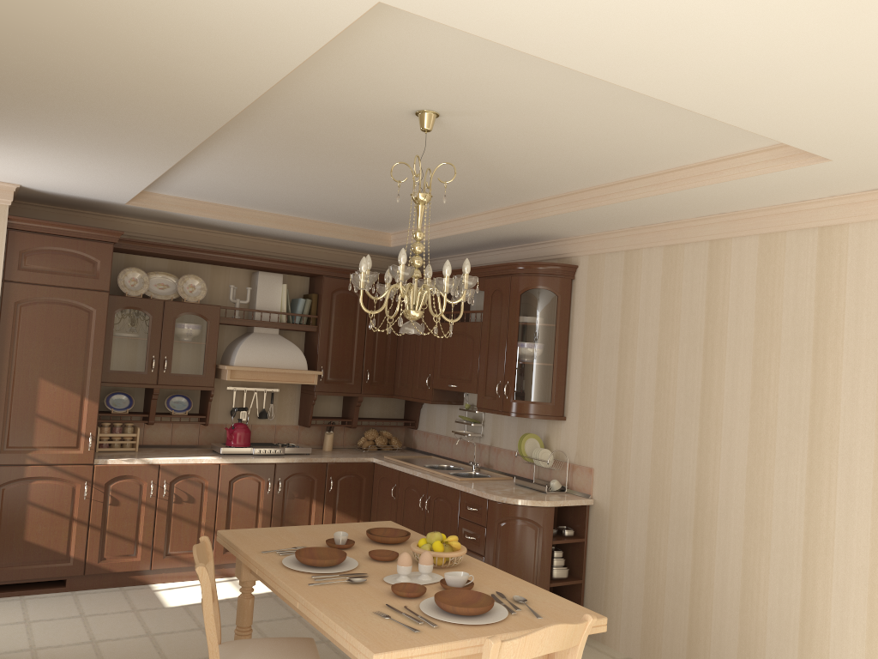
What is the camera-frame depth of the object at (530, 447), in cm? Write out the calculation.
Opposite edges: (538, 436), (521, 456)
Real size parallel to the image plane ≈ 17.6 cm
Size in pixels = √((538 - 521)² + (456 - 436)²) = 26 px
Focal length ≈ 760 px
Depth = focal length · real size / size in pixels = 760 · 17.6 / 26 = 514.5 cm
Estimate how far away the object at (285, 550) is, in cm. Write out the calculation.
Opposite edges: (262, 552), (304, 546)
Real size parallel to the image plane ≈ 18.2 cm
Size in pixels = √((304 - 262)² + (552 - 546)²) = 42 px
Depth = focal length · real size / size in pixels = 760 · 18.2 / 42 = 329.3 cm
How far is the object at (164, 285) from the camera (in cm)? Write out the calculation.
Opposite edges: (145, 292), (178, 292)
Real size parallel to the image plane ≈ 23.5 cm
Size in pixels = 178 - 145 = 33 px
Depth = focal length · real size / size in pixels = 760 · 23.5 / 33 = 541.2 cm
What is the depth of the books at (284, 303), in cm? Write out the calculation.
Opposite edges: (286, 283), (283, 322)
Real size parallel to the image plane ≈ 31.1 cm
Size in pixels = √((286 - 283)² + (322 - 283)²) = 39 px
Depth = focal length · real size / size in pixels = 760 · 31.1 / 39 = 606.1 cm
